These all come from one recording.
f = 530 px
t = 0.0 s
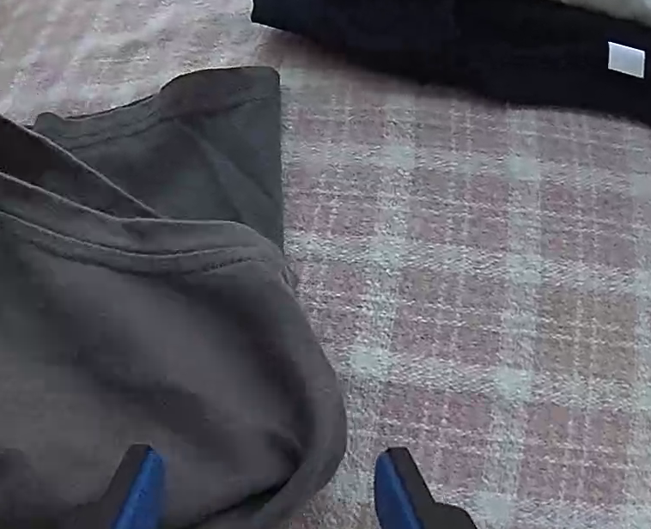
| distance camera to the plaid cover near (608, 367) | 153 mm |
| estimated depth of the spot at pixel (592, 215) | 173 mm |
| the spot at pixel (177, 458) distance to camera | 141 mm |
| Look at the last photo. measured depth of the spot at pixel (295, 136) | 208 mm |
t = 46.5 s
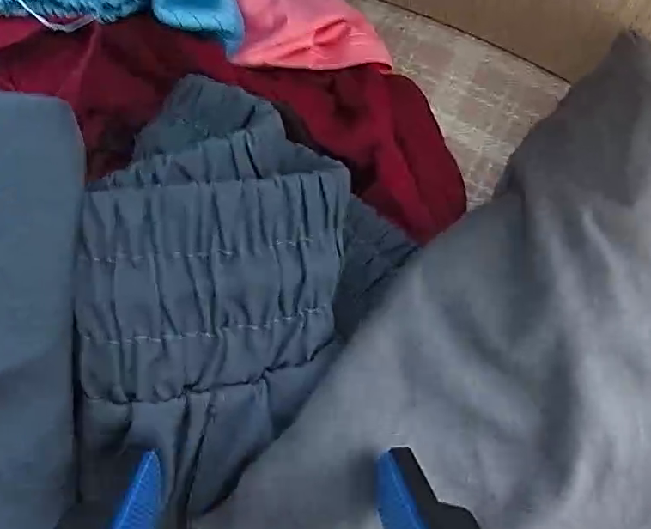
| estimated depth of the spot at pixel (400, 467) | 108 mm |
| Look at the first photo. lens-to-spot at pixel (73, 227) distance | 152 mm |
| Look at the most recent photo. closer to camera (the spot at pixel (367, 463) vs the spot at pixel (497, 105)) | The spot at pixel (367, 463) |
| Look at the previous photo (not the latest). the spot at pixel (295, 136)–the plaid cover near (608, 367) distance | 144 mm |
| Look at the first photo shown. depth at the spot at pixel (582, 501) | 138 mm |
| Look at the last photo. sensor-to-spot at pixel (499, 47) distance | 211 mm |
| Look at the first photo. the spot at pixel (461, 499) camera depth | 147 mm |
